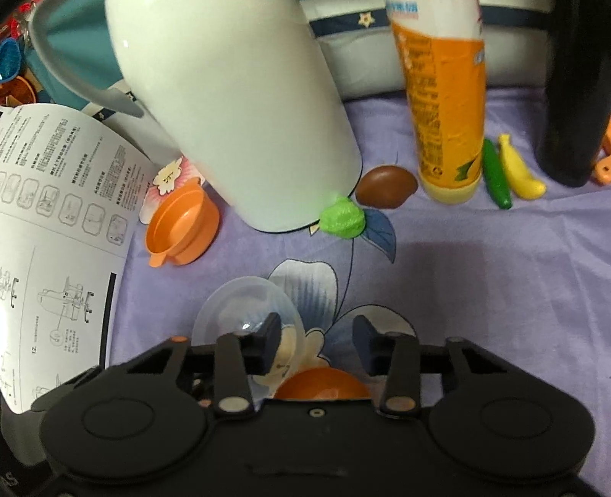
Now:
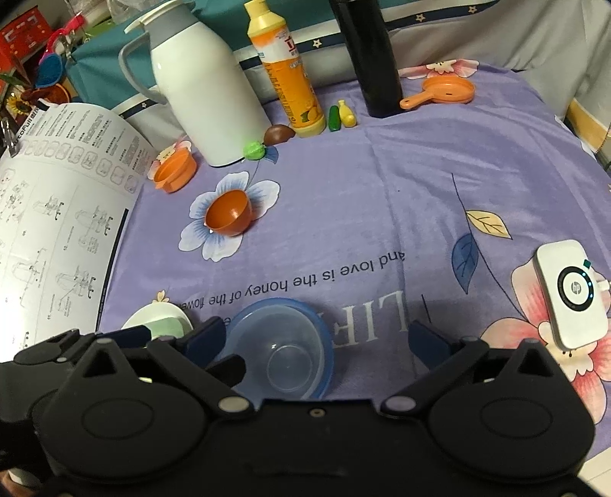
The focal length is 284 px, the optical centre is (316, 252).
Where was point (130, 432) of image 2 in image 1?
on the gripper
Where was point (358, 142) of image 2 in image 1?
[550, 246]
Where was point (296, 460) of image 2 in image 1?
on the gripper
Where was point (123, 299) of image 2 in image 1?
hidden
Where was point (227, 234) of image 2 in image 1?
hidden
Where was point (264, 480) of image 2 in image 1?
on the gripper
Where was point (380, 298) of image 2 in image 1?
out of view
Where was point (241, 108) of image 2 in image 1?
[317, 125]
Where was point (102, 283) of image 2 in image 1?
hidden
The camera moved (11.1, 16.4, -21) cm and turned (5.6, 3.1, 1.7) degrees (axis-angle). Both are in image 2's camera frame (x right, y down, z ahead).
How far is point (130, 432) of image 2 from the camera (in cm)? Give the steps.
Same point in image 1: it moves with the camera, so can't triangulate
Estimated depth ≈ 3.9 cm
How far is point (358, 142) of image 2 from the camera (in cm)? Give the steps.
Same point in image 1: (550, 246)
Lens distortion: too large to triangulate
Estimated depth ≈ 38.4 cm
